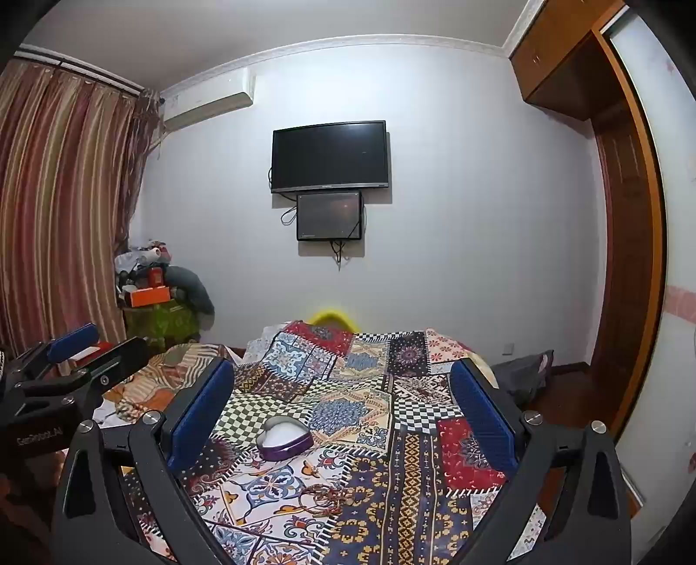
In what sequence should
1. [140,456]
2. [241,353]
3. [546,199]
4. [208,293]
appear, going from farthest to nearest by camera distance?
[208,293] → [546,199] → [241,353] → [140,456]

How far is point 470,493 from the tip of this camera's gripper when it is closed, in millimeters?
339

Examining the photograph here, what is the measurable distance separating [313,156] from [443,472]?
5.396 feet

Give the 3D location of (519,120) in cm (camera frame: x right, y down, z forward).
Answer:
(126.2, -116.8, 128.5)

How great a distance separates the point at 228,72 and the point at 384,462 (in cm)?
241.4

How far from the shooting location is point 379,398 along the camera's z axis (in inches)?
21.98

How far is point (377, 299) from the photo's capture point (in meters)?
1.66

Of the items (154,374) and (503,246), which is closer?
(154,374)

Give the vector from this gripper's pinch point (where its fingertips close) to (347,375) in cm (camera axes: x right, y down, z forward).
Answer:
(2.6, 23.4, 66.9)

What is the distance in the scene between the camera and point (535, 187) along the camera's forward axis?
135.4 cm

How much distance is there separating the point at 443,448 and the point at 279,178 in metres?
1.62

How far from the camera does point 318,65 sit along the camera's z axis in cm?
145.0

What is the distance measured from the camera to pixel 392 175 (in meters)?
1.52

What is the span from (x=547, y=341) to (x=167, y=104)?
11.812 feet

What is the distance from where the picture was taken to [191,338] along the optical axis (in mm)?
1804

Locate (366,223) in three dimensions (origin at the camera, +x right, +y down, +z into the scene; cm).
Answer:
(16.6, -39.1, 159.5)

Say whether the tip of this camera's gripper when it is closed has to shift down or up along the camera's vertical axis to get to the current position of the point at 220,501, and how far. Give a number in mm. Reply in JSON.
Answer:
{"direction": "down", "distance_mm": 251}

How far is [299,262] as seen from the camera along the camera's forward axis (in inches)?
67.06

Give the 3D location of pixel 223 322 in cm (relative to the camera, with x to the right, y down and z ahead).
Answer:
(-85.9, 26.2, 186.8)

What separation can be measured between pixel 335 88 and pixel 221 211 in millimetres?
1190

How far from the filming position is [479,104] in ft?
4.35

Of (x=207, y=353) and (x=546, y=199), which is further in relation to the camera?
(x=546, y=199)

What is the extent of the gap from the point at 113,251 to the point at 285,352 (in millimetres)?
1758

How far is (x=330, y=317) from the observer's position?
170.8 centimetres

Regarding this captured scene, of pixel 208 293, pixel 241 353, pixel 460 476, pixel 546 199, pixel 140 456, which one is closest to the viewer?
pixel 140 456

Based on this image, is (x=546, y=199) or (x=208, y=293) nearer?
(x=546, y=199)

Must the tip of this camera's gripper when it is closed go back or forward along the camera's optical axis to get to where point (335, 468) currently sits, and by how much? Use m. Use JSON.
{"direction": "forward", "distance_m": 0.208}
